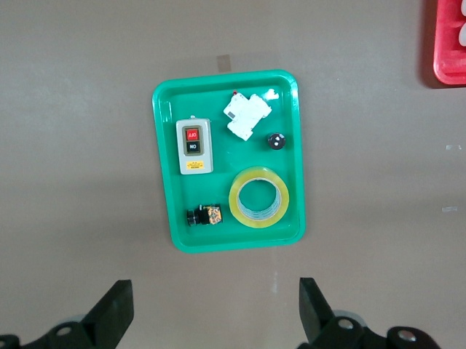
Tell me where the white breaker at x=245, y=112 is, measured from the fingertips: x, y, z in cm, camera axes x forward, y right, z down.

(34.0, 2.8, -17.9)

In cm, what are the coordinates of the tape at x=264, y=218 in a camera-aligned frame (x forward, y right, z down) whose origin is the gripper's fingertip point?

(37.0, 6.6, 1.5)

